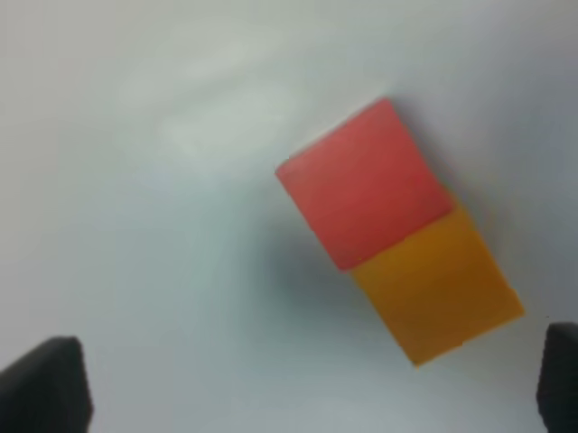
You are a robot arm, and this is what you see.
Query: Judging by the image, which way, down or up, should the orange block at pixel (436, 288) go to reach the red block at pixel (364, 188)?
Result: up
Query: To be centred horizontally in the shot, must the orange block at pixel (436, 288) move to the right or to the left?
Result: left
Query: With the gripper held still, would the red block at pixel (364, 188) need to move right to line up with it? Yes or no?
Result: no
